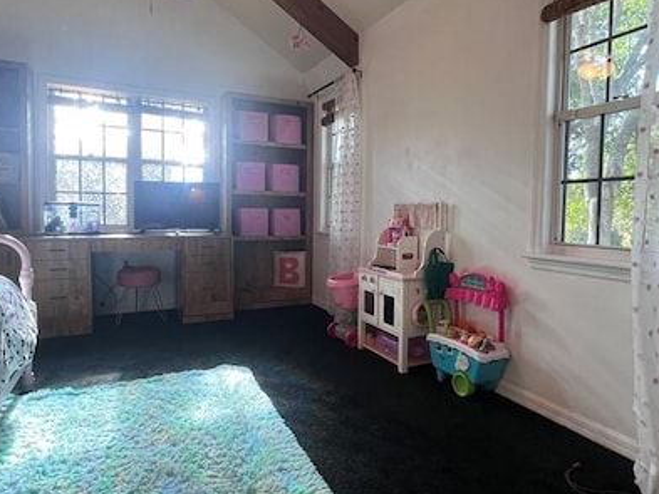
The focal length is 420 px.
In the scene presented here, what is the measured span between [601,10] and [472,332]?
181cm

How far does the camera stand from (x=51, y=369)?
283 cm

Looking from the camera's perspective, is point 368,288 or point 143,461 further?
point 368,288

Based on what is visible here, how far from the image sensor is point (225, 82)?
446cm

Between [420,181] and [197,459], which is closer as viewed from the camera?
[197,459]

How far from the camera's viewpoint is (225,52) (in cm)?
442

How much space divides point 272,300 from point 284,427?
2618 millimetres

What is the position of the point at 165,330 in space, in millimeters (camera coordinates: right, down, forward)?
(-1417, 716, 3769)

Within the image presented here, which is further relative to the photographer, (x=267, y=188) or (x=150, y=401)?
(x=267, y=188)

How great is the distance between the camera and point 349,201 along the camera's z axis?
380 centimetres

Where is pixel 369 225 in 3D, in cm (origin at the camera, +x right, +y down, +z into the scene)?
(37, -20, 368)

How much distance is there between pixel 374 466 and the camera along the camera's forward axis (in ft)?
5.76

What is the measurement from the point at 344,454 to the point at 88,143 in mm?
3771

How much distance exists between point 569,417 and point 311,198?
10.7ft

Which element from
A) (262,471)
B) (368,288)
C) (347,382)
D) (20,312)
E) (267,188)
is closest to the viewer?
(262,471)

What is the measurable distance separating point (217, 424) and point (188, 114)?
336 cm

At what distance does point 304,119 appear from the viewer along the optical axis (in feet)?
15.1

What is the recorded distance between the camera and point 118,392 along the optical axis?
244 cm

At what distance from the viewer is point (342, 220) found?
389 centimetres

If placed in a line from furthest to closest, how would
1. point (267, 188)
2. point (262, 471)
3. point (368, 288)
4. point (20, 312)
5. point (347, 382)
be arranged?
point (267, 188), point (368, 288), point (347, 382), point (20, 312), point (262, 471)

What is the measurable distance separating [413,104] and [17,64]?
3256 millimetres

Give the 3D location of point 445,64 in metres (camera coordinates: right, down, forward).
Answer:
(0.77, -1.22, 2.69)

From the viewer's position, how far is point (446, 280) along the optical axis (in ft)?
8.95
